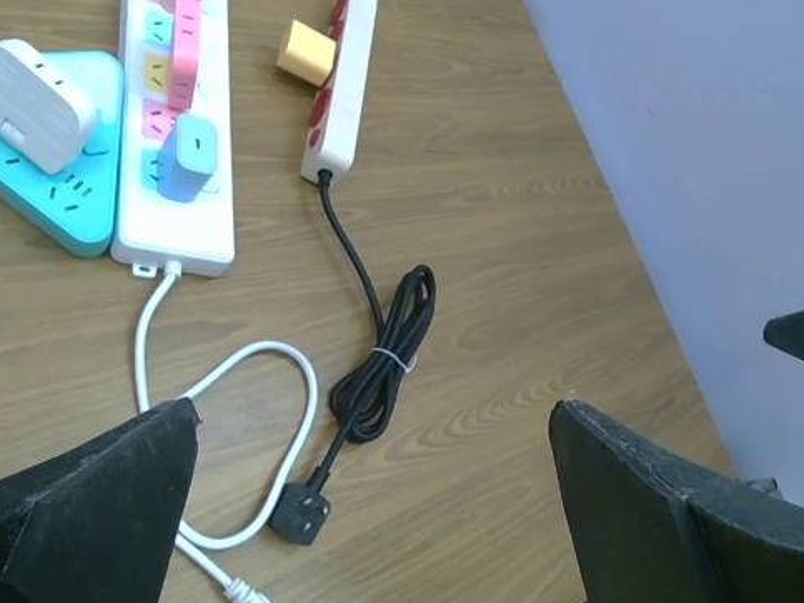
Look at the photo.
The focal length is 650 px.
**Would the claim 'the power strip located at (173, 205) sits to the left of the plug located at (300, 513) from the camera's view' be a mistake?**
No

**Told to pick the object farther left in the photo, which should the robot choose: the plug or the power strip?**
The power strip

